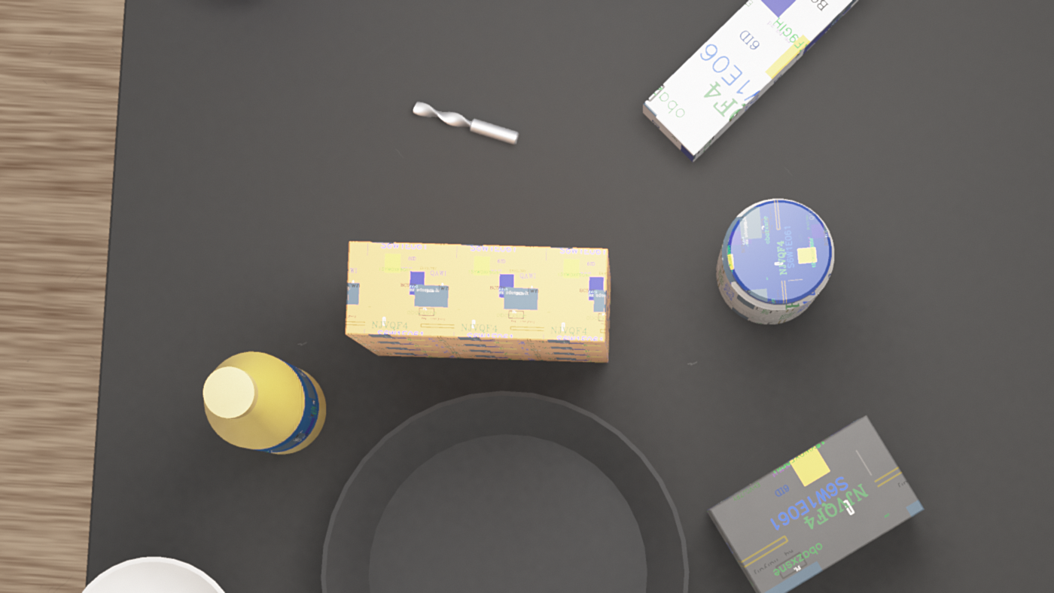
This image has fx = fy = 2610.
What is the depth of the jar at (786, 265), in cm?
159.9
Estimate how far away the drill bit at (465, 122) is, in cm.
178.1
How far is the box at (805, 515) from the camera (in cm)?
166.1
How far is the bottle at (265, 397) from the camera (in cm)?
162.1
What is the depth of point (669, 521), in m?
1.705
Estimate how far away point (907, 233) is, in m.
1.754
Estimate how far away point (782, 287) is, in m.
1.612
